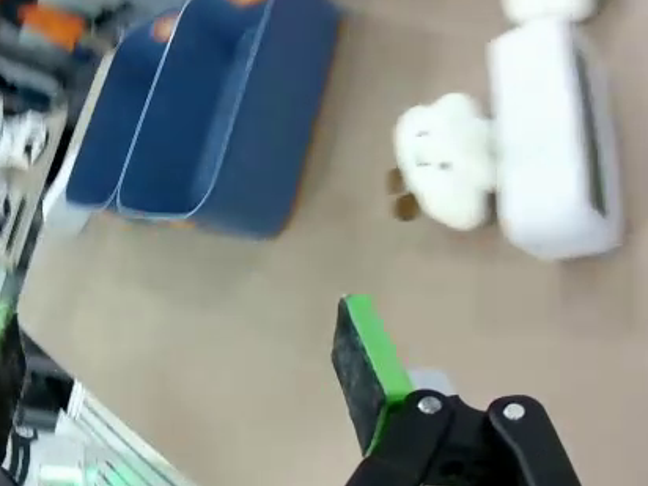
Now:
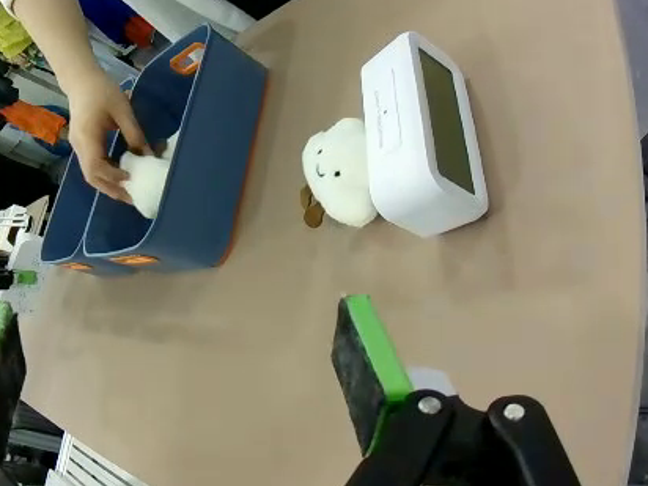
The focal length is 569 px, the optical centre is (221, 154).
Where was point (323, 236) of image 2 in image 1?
[410, 231]
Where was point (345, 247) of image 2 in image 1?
[437, 248]
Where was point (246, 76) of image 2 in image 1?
[315, 18]
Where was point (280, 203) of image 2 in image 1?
[354, 179]
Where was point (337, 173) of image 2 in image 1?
[443, 166]
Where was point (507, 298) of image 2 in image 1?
[629, 346]
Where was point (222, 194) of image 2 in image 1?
[286, 157]
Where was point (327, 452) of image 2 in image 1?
hidden
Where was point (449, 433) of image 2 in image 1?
on the gripper
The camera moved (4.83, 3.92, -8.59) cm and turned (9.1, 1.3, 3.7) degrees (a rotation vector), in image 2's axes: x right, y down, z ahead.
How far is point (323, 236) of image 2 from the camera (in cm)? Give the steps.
In image 1: (410, 231)
Lens distortion: too large to triangulate
Depth ≈ 48.3 cm
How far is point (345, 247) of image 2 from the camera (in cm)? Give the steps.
In image 1: (437, 248)
Lens distortion: too large to triangulate
Depth ≈ 45.4 cm
